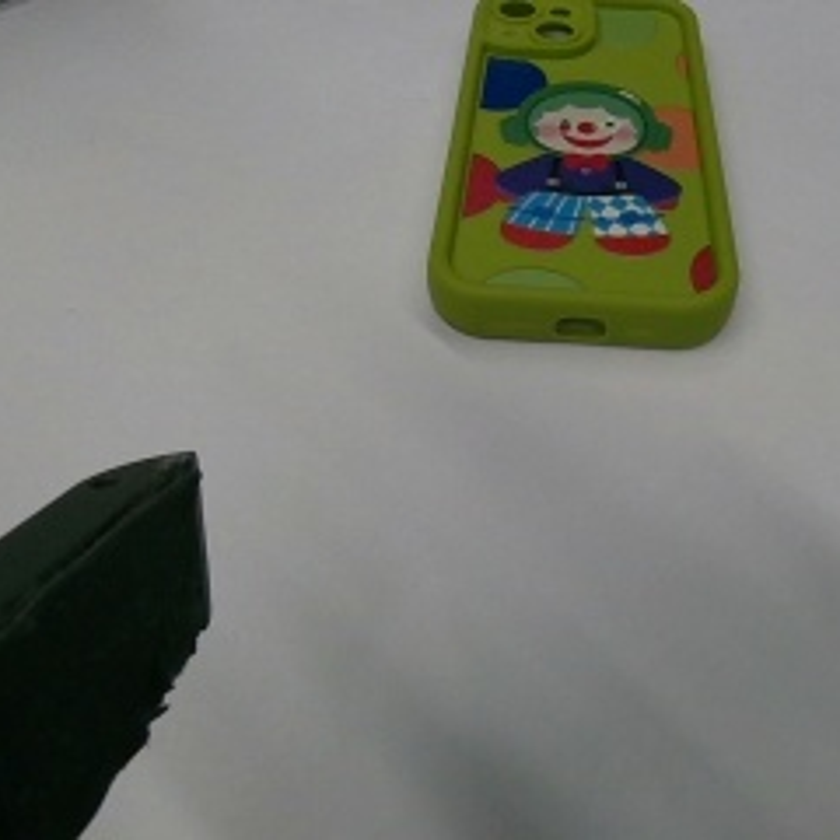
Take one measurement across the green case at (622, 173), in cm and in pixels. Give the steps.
Real span: about 7.3 cm
Opposite edges: (446, 173), (719, 173)
Span in the image = 719 - 446 = 273 px
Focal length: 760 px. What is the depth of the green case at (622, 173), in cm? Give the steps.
Distance from the camera = focal length * real span / span in the image = 760 * 7.3 / 273 = 20.3 cm
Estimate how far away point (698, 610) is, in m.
0.145
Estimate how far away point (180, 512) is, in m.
0.082
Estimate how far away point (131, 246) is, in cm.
20.7
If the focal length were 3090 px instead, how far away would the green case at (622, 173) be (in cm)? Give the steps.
Distance from the camera = focal length * real span / span in the image = 3090 * 7.3 / 273 = 82.6 cm
